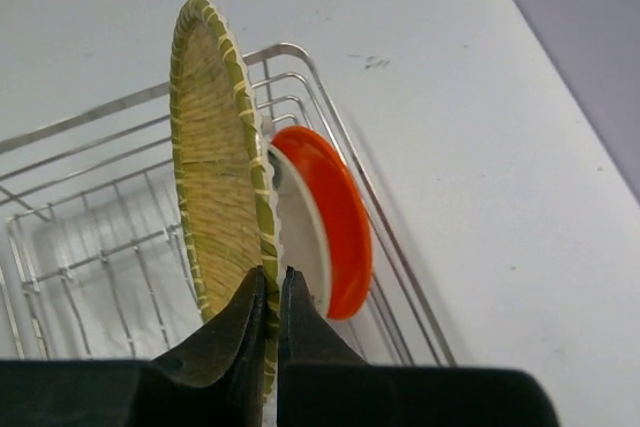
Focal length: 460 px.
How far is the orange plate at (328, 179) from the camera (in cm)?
31.3
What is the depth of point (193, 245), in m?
0.260
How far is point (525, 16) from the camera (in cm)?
48.3
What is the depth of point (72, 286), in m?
0.415
